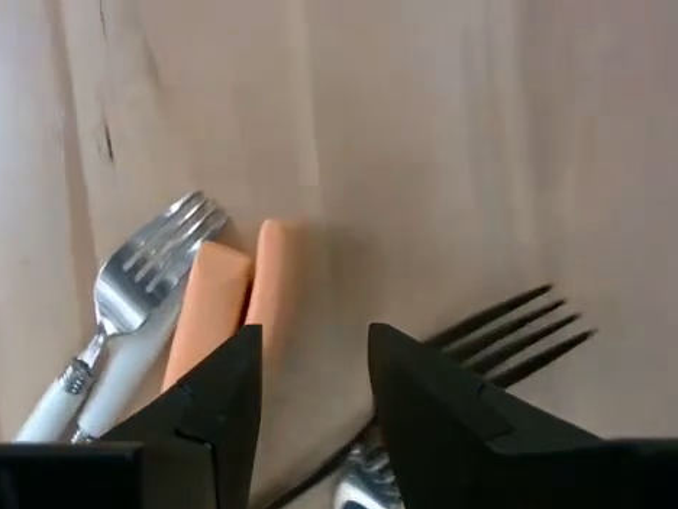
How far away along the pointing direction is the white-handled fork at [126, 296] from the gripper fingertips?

0.050 m

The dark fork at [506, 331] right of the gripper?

yes

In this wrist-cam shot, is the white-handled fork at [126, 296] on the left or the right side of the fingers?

left

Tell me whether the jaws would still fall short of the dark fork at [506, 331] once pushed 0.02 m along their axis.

yes

